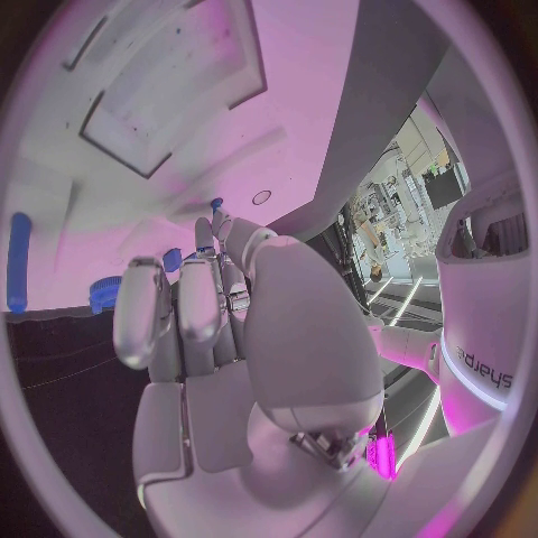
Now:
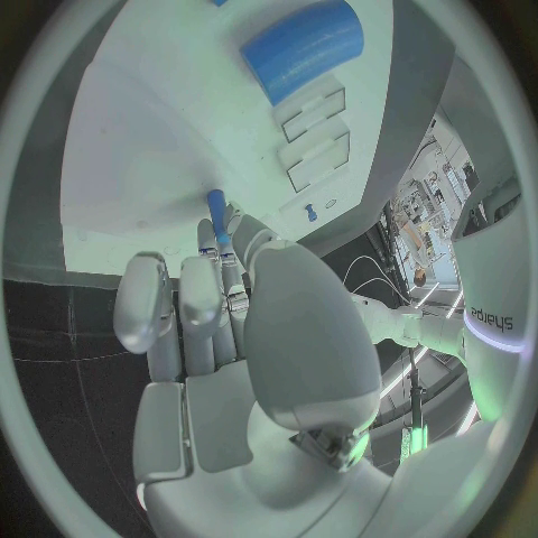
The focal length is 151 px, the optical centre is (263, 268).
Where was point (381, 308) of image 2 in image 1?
hidden
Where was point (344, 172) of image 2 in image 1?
[280, 141]
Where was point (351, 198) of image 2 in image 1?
[299, 192]
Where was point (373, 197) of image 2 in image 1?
[332, 193]
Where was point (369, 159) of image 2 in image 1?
[328, 126]
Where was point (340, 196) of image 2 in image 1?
[279, 187]
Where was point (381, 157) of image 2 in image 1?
[348, 129]
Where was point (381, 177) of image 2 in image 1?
[345, 165]
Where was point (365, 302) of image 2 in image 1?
hidden
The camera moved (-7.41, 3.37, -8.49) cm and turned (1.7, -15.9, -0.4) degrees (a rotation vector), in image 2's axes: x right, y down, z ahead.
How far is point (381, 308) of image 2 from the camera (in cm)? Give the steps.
Match in image 1: hidden, so can't triangulate
Depth by eye ≈ 36.8 cm
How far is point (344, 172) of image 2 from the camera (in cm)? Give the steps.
Match in image 1: (280, 141)
Lens distortion: too large to triangulate
Depth by eye ≈ 18.2 cm
